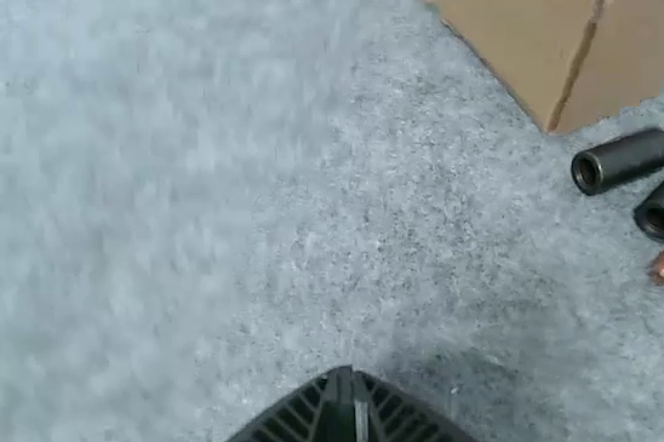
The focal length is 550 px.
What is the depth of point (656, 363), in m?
0.19
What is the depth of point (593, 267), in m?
0.21
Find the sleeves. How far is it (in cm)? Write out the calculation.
Location: (620, 161)
Edges: (614, 140), (629, 182)
Span in pixels = √((629 − 614)² + (182 − 140)²) = 45 px
Physical span ≈ 1.7 cm
Depth = focal length × physical span ÷ span in pixels = 550 × 1.7 ÷ 45 = 20.8 cm
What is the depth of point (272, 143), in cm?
22.7
